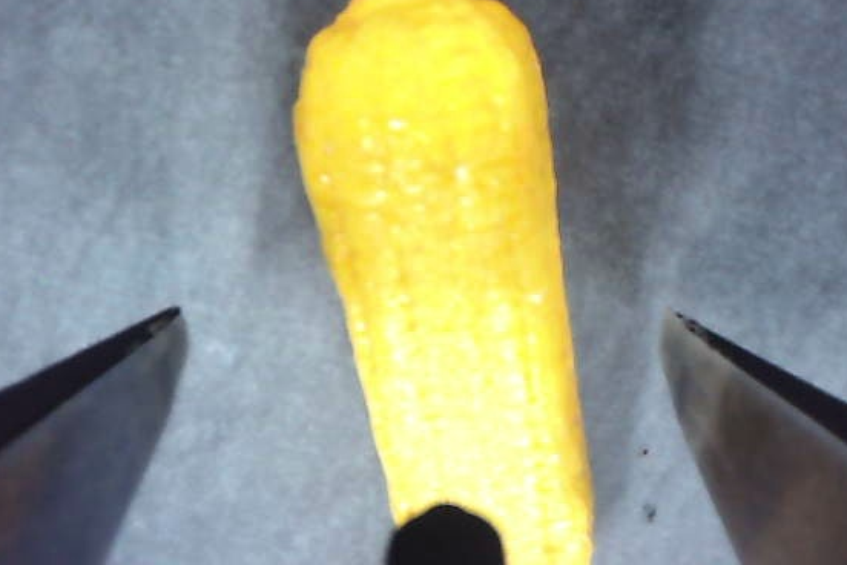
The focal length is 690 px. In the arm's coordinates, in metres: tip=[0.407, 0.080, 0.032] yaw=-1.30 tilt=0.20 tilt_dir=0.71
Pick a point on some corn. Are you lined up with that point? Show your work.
Corn: at (448, 289)
Spot straight below the gripper: (436, 327)
Gap right in the picture ≈ 0.004 m
Gap up in the picture ≈ 0.015 m
Picture right, in the arm's axes = (cos(yaw), sin(yaw)) = (cos(-1.30), sin(-1.30)) = (0.267, -0.964)
Picture up, in the arm's axes = (-sin(yaw), cos(yaw)) = (0.964, 0.267)
Move = gap right × picture right + gap up × picture up = 0.004 × (0.267, -0.964) + 0.015 × (0.964, 0.267) = (0.016, 0.000) m
Goal = tip + move = (0.407, 0.080) + (0.016, 0.000) = (0.423, 0.080) m
Length of the move = √(0.016² + 0.000²) = 0.016 m
Lined up (within 0.02 m)? 0.016 < 0.02, so yes
